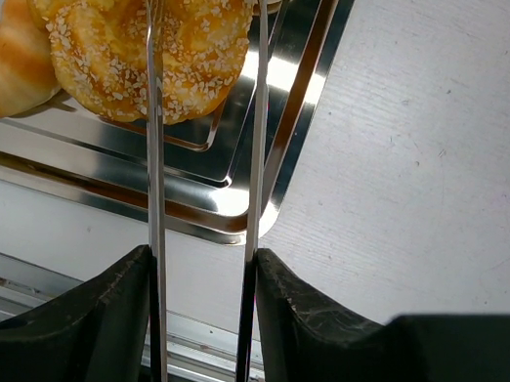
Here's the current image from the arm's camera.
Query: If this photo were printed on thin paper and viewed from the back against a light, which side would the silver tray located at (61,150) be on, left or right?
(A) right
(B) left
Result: (A) right
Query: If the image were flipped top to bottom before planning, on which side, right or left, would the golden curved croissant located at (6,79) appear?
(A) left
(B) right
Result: (A) left
